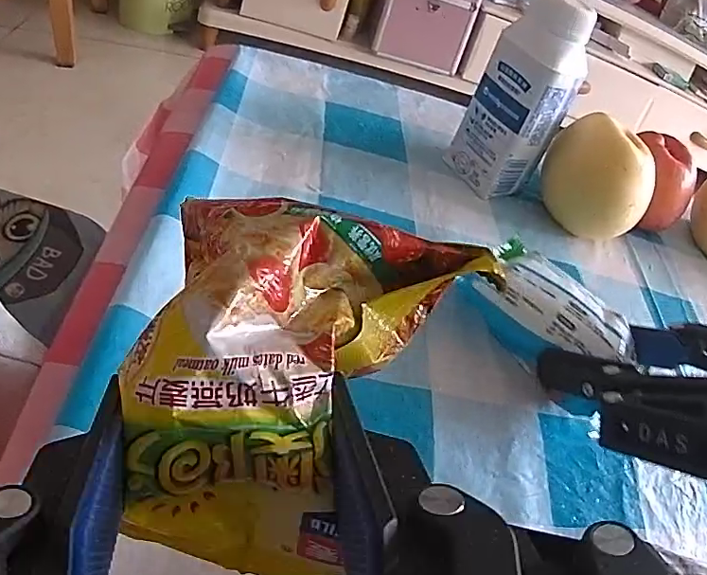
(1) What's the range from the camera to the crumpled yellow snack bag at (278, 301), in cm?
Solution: 10.8
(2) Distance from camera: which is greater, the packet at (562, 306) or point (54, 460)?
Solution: packet at (562, 306)
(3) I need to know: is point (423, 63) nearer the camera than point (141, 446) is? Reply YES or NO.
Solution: NO.
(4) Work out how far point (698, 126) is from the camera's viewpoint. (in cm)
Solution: 145.6
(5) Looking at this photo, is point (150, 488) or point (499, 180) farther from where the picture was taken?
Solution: point (499, 180)
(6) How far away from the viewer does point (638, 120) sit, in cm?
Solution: 144.3
